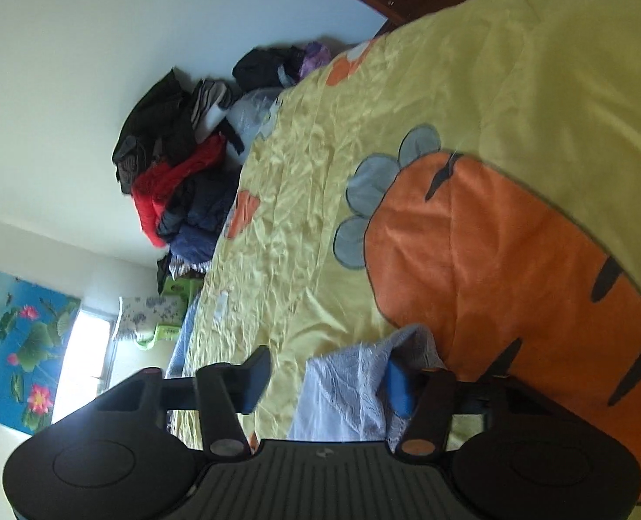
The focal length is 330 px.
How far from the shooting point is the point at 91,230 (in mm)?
2330

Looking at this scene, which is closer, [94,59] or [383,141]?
[383,141]

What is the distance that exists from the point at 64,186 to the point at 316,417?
280.1cm

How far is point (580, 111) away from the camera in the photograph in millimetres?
76

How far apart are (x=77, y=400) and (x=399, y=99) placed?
2.660m

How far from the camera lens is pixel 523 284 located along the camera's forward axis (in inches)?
3.37

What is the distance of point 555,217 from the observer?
79 mm

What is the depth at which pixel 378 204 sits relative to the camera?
16.3 centimetres

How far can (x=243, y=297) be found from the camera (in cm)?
34.6

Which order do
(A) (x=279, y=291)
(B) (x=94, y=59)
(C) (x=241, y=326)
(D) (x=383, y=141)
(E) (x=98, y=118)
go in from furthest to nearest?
(E) (x=98, y=118) > (B) (x=94, y=59) > (C) (x=241, y=326) > (A) (x=279, y=291) > (D) (x=383, y=141)

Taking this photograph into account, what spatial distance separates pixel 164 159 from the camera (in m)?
1.405

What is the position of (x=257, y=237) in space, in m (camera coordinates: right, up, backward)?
(-0.070, 0.025, -0.357)

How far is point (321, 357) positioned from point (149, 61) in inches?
79.83

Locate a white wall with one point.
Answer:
(66, 93)

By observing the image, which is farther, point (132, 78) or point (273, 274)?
point (132, 78)

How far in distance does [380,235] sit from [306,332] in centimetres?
7.7

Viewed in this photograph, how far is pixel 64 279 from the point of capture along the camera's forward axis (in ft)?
7.159

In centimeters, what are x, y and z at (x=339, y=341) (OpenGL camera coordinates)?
(1.0, -4.1, -16.2)
